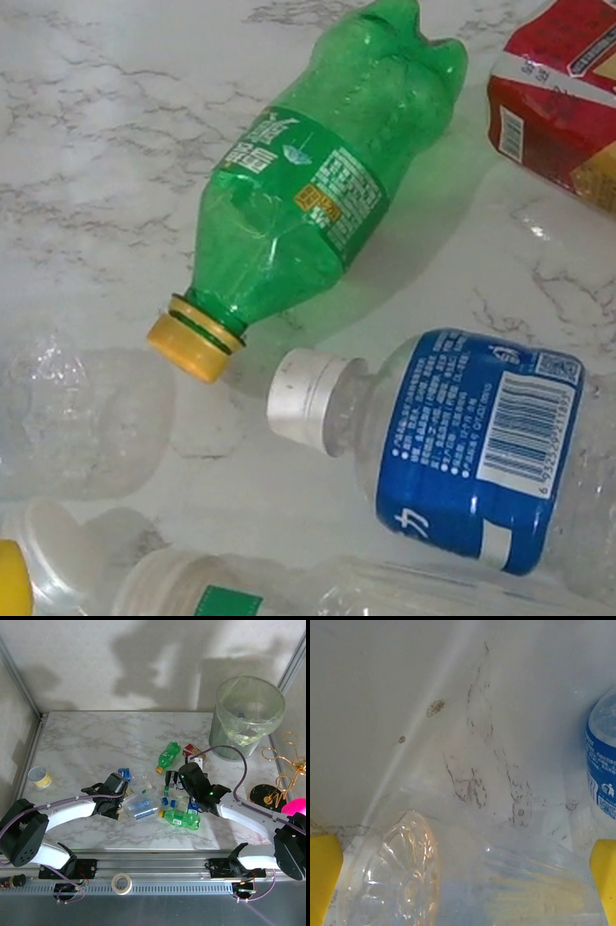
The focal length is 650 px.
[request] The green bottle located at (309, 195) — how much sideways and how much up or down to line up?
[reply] 13 millimetres left and 22 millimetres up, roughly.
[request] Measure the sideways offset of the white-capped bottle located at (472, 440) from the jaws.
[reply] 32 millimetres right or so.
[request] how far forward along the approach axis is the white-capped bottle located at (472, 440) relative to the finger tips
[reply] 67 millimetres from the fingertips.
